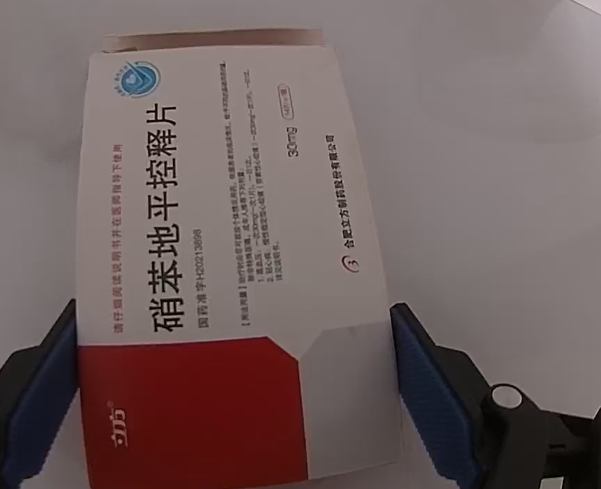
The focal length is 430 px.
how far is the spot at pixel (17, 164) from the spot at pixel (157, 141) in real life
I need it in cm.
5.1 cm

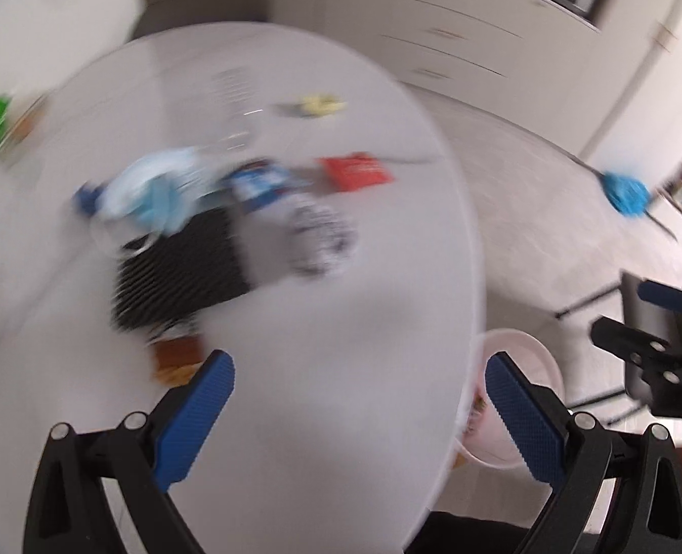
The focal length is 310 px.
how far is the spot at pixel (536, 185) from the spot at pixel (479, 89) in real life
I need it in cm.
71.4 cm

